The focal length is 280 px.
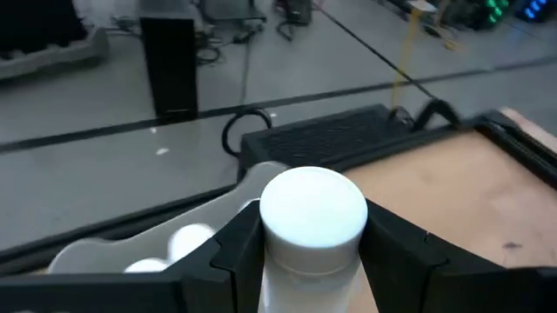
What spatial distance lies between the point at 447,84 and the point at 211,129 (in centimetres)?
229.8

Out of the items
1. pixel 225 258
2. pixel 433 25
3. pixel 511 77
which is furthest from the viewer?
pixel 433 25

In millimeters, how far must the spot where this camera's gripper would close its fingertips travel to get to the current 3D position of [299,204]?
18

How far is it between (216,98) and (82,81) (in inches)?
31.22

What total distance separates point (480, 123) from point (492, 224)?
0.241m

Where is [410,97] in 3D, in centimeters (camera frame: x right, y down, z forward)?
(108.5, -51.8, 234.9)

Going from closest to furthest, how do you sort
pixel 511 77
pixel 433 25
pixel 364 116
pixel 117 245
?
pixel 117 245, pixel 364 116, pixel 511 77, pixel 433 25

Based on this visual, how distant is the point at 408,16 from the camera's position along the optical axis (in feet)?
12.667

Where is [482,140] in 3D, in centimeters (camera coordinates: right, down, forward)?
(38.2, -3.6, 52.8)

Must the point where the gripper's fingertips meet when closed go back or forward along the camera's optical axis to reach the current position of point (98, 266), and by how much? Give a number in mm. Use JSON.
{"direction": "forward", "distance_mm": 99}

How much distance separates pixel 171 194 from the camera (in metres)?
1.280

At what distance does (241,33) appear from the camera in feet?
8.384

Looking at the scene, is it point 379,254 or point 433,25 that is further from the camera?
point 433,25

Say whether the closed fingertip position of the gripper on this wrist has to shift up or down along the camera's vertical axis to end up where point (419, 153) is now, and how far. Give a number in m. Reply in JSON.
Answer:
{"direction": "up", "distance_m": 0.029}

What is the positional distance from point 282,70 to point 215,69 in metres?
0.524

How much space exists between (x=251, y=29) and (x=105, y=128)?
65.38 inches

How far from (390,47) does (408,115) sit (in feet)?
7.770

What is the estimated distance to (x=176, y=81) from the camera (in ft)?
4.811

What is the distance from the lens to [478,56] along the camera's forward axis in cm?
329.1

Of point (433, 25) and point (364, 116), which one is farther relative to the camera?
point (433, 25)

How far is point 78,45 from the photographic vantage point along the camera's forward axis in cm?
164.7

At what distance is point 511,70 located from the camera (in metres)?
3.175

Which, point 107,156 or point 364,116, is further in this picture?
point 107,156

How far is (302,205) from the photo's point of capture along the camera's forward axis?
9.2 cm

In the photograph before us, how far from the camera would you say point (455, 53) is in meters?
3.233

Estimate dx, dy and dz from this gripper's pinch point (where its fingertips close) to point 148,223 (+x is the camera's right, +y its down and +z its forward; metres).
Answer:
(-0.141, 0.044, 0.168)

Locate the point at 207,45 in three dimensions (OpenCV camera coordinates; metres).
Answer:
(-0.600, -0.935, 2.301)
